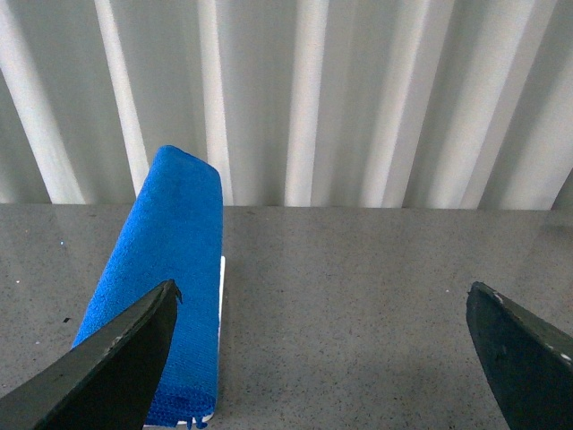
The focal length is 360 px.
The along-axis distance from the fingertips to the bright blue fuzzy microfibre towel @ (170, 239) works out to 0.20 m.
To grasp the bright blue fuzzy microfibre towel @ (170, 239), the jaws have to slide left.
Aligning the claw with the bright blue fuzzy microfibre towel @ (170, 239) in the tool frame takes 0.11 m left and 0.11 m down.
